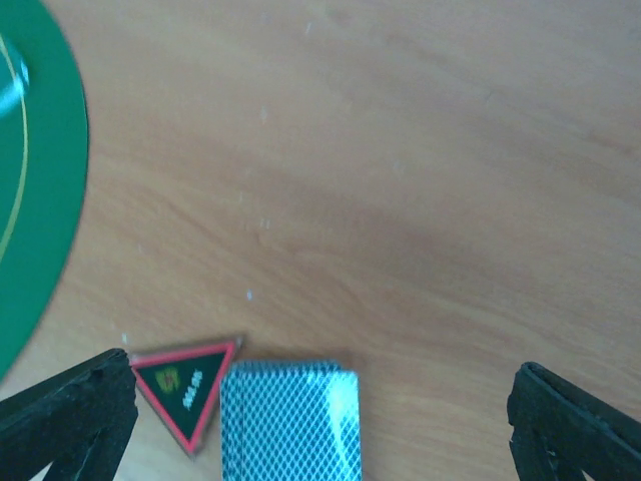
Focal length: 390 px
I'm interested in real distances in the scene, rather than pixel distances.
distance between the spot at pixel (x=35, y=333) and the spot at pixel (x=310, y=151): 20.1 centimeters.
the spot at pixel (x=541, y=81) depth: 31.8 centimeters.
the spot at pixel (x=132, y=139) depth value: 26.1 centimeters.
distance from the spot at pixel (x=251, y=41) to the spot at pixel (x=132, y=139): 11.6 centimeters.
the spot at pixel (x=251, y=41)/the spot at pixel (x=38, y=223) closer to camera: The spot at pixel (x=38, y=223).
